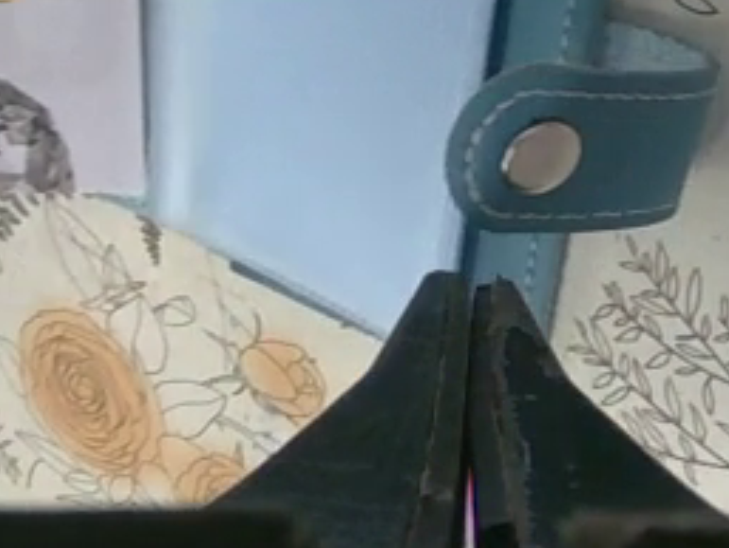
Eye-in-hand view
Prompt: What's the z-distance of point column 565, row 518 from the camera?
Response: I'd estimate 78 millimeters.

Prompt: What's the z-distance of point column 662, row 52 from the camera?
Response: I'd estimate 158 millimeters.

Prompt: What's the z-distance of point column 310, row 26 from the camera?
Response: I'd estimate 182 millimeters.

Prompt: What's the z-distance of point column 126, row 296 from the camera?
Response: I'd estimate 246 millimeters.

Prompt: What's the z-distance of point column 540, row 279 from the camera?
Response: I'd estimate 184 millimeters.

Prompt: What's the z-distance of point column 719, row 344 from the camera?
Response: I'd estimate 174 millimeters.

